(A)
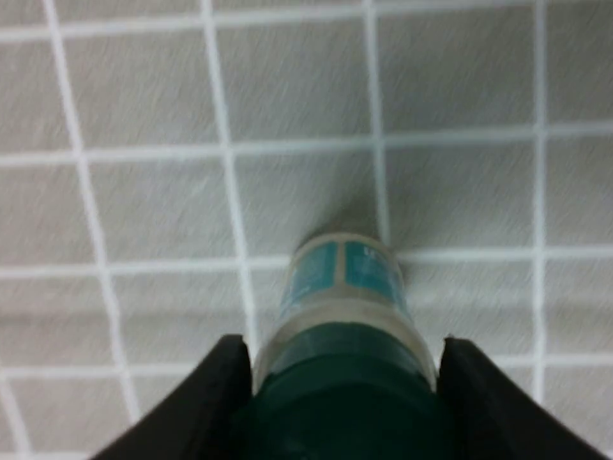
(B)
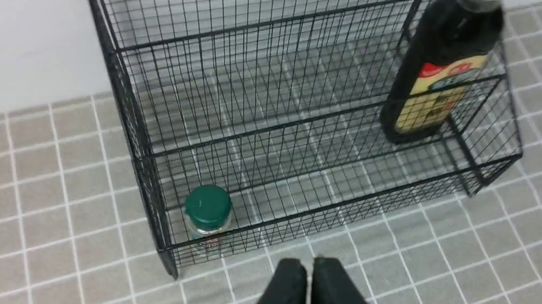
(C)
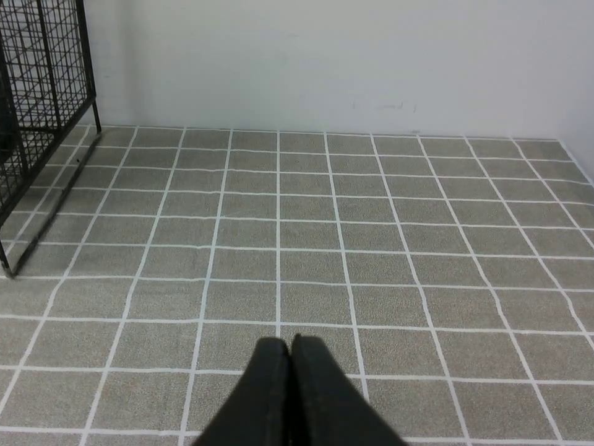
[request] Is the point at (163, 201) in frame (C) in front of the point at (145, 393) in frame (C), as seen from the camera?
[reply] no
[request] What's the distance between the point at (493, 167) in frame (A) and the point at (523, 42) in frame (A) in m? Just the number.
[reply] 0.041
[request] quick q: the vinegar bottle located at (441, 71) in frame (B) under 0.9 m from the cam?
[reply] yes
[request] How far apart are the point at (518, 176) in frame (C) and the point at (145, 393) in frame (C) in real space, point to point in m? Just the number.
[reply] 0.393
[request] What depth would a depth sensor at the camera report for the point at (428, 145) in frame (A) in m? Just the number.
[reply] 0.193
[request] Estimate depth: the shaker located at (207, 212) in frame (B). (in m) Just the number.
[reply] 0.420
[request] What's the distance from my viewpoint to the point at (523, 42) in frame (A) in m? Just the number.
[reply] 0.183
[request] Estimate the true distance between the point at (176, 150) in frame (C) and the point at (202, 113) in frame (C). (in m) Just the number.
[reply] 0.057
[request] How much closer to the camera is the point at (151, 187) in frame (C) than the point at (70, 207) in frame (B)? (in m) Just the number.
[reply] 0.085
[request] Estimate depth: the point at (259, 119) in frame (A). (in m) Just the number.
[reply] 0.199
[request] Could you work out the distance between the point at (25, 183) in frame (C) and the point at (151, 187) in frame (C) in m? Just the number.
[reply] 0.108
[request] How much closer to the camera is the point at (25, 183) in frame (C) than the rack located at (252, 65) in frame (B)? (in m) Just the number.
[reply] 0.274
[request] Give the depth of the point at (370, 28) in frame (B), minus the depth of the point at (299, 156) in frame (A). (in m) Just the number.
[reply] 0.490
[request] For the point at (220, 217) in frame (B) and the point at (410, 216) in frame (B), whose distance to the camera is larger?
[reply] point at (410, 216) in frame (B)
